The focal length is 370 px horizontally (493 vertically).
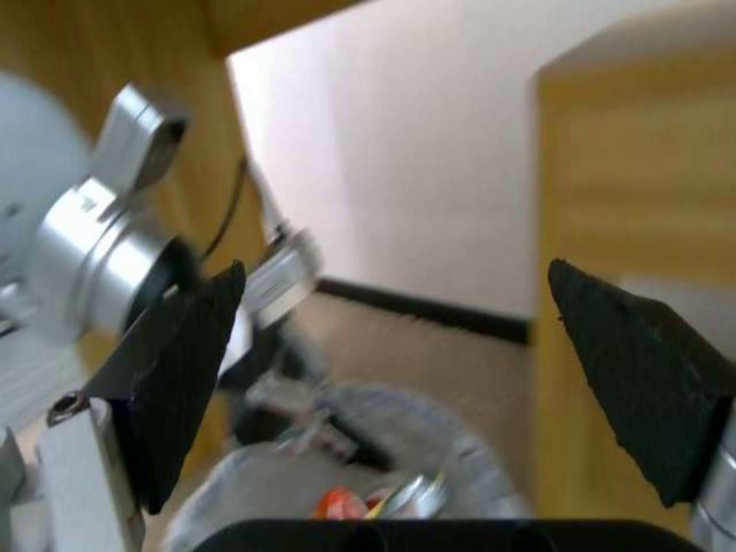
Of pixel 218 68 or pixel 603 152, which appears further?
pixel 218 68

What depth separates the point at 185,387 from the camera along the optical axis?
0.084m

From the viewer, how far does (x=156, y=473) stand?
7.4cm

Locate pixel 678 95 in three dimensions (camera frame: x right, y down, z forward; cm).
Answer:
(13.6, -6.1, 16.2)

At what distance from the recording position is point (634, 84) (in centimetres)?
17.0

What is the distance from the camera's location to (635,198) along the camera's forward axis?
0.186 m

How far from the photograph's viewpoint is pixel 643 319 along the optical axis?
3.38 inches

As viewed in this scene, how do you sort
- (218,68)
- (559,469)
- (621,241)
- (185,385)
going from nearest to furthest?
(185,385) → (621,241) → (559,469) → (218,68)

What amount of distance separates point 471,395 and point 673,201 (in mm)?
601

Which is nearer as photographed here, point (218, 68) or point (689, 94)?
point (689, 94)

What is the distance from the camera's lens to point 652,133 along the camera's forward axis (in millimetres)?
172

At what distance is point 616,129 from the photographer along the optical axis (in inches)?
7.11

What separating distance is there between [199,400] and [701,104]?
21.2cm

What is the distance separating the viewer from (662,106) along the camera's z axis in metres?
0.167

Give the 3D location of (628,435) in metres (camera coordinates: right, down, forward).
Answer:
(0.063, 0.029, 0.090)

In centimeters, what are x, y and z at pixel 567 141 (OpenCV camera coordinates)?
(10.5, -5.4, 19.5)

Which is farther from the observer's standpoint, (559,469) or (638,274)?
(559,469)

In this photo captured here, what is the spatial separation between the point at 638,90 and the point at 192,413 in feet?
0.674

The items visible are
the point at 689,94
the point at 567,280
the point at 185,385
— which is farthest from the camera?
the point at 689,94

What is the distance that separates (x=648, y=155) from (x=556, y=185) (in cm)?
4.2

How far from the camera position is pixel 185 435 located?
84 millimetres

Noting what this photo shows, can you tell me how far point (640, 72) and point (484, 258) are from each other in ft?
2.205

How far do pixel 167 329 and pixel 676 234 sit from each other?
8.73 inches
